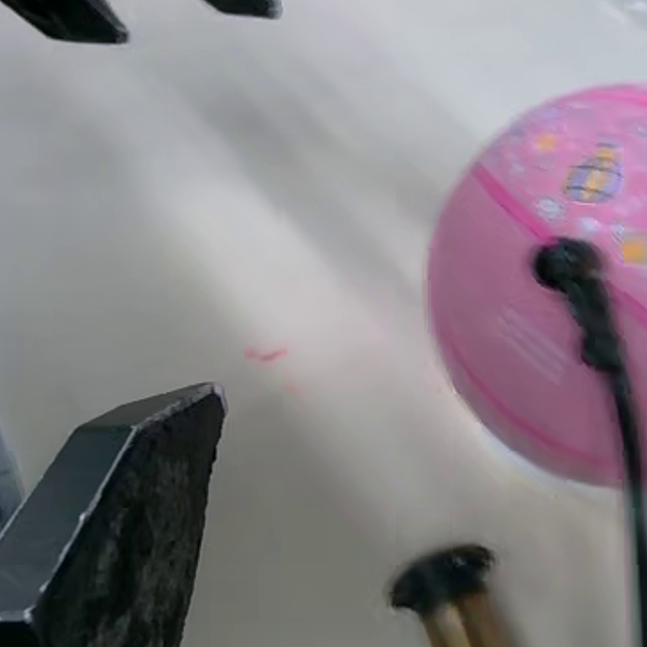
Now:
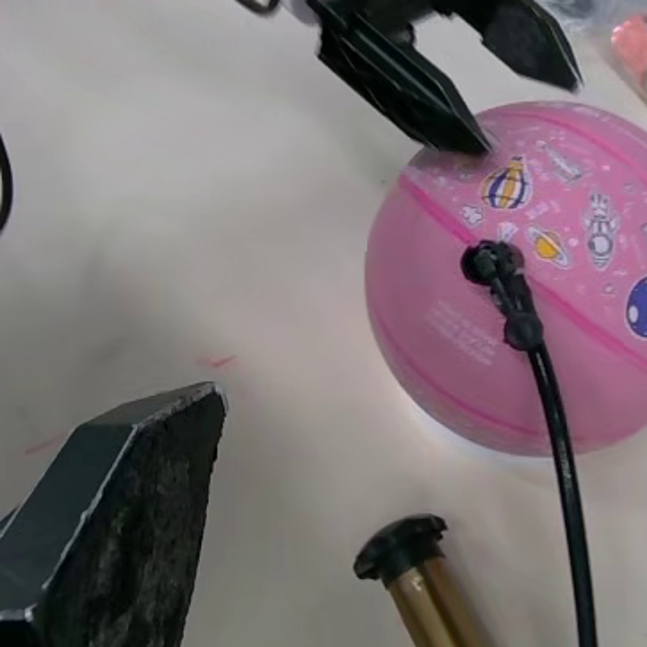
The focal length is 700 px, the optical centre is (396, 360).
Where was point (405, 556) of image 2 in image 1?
[444, 589]
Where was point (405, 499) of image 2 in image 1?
[454, 525]
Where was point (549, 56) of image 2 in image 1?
moved
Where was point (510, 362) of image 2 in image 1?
[582, 380]
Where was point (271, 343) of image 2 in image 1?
[324, 339]
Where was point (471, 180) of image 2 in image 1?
[553, 169]
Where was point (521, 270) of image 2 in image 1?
[602, 274]
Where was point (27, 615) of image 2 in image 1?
on the gripper
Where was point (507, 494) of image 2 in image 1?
[569, 527]
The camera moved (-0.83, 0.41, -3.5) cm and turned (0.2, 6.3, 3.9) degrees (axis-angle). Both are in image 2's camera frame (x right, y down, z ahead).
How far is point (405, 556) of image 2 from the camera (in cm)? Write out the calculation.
In image 1: (444, 589)
Lens distortion: small
Corrected for the turn = (444, 589) rotated by (-0.2, -6.3, -3.9) degrees = (383, 590)
Disparity in y = 590 - 556 = 34 px
Pixels from centre = 590 - 360 = 230 px
Depth = (focal length × move down - pixels from centre × move ahead) / disparity = (700 × 0.41 - 230 × (-3.5)) / 34 = (287 - (-805)) / 34 = 1092 / 34 = 32.1 cm
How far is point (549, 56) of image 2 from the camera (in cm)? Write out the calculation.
In image 1: it moved, so can't triangulate
Depth ≈ 31.1 cm
